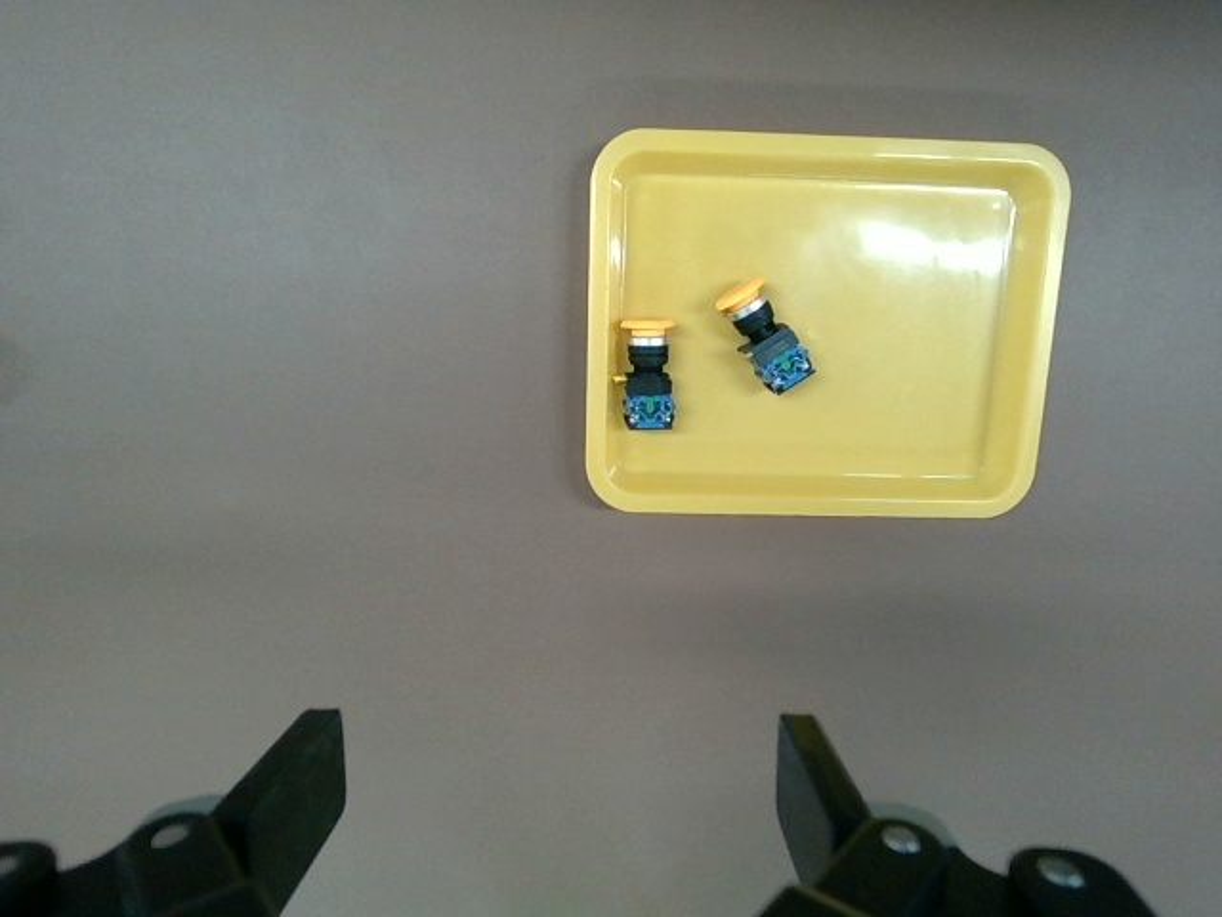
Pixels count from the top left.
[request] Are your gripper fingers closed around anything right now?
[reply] No, your gripper fingers are open and holding nothing.
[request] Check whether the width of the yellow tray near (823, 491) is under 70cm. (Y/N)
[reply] Y
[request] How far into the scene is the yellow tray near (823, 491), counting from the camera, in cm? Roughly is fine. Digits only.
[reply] 56
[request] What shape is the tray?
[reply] It is a rectangle with rounded corners.
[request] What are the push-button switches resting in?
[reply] They are resting in the yellow tray.
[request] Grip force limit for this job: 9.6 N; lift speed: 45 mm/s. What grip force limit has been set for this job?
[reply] 9.6 N
